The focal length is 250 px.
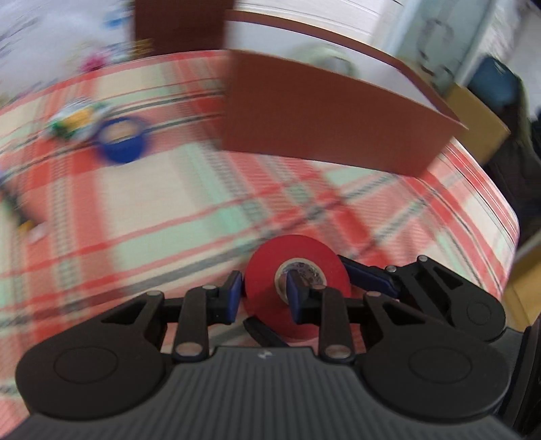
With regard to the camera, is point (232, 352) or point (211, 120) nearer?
point (232, 352)

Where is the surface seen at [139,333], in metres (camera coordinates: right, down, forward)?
(-0.037, 0.035, 0.064)

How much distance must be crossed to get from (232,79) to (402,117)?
0.165m

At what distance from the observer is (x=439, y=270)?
142 millimetres

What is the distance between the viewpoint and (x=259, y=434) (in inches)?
1.40

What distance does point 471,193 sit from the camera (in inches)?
12.26

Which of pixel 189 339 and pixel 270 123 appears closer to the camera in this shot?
pixel 189 339

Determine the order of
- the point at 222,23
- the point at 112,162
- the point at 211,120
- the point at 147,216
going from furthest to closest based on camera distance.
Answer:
1. the point at 222,23
2. the point at 211,120
3. the point at 112,162
4. the point at 147,216

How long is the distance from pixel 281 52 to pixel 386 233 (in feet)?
0.917

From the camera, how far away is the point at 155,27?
1.023 feet

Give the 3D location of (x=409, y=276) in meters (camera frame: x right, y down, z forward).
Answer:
(0.099, 0.040, 0.146)

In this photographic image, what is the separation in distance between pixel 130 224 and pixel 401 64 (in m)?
0.443

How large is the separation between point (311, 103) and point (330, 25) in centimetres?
51.8

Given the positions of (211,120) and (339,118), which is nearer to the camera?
(339,118)

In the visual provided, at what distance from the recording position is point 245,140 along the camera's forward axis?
22.9 centimetres

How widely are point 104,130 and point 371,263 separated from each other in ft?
0.889

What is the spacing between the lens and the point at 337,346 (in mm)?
61

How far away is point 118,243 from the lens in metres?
0.159

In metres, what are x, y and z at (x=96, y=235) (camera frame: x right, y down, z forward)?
(-0.123, 0.013, 0.158)

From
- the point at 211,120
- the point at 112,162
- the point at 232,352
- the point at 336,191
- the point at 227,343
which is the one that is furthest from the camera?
the point at 211,120

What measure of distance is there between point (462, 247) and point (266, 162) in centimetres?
24.8

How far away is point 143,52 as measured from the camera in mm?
338

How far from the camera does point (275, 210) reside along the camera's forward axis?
0.208 metres
